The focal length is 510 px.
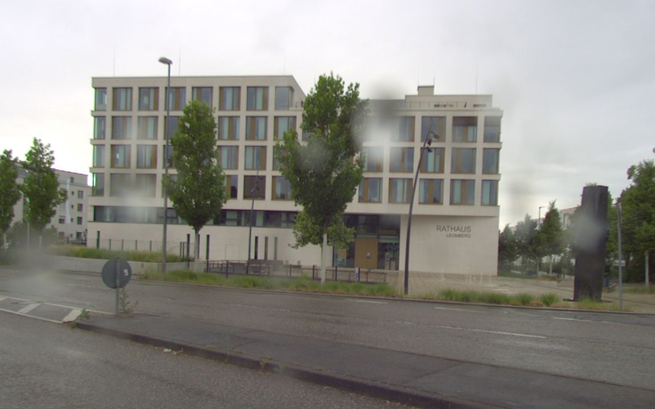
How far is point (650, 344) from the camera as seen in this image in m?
7.85

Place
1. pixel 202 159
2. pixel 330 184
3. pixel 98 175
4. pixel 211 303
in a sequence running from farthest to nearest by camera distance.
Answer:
pixel 98 175
pixel 202 159
pixel 330 184
pixel 211 303

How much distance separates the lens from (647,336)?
8.56 meters

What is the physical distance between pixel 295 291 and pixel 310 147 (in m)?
5.75

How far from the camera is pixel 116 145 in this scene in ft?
198

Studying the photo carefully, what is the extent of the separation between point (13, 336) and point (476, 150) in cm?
5081

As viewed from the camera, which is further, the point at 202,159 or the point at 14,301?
the point at 202,159

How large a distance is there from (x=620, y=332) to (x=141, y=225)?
56.7 meters

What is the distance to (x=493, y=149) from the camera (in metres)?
54.0

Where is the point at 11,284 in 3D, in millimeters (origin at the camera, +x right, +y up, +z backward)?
(-12621, -3106, -20252)

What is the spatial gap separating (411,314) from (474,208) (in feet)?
144

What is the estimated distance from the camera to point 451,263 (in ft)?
179

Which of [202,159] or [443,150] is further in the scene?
[443,150]

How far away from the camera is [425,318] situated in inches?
438

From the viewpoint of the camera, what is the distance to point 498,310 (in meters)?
13.4

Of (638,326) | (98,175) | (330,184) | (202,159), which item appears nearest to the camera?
(638,326)

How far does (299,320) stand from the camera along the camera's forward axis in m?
10.5

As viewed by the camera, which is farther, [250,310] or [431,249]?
[431,249]

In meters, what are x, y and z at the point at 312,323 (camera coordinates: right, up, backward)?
(-0.30, -2.35, -10.22)

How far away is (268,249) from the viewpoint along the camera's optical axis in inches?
2270

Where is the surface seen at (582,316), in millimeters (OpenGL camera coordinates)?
(5969, -2547, -11726)

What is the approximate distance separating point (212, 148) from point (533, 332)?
17553mm

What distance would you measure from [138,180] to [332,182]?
4653 centimetres
